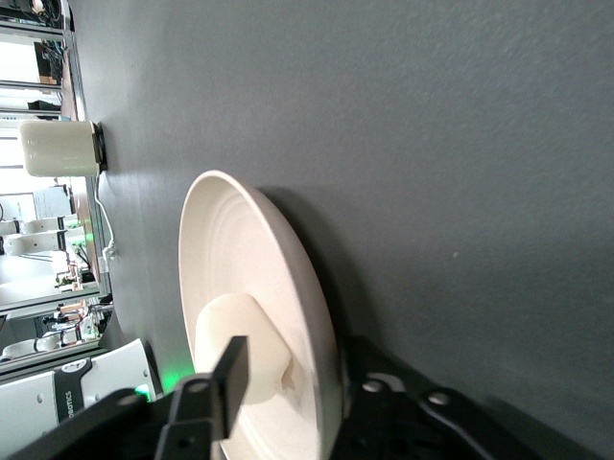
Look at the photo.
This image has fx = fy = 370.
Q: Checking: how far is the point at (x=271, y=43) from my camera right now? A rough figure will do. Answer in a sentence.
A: I'd estimate 19 centimetres.
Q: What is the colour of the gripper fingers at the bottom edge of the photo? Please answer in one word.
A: Black
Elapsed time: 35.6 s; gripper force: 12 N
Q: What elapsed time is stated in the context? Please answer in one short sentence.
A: The elapsed time is 35.6 s.
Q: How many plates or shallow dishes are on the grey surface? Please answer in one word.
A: One
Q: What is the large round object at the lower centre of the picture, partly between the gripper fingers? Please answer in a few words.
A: A pale, shallow plate or dish
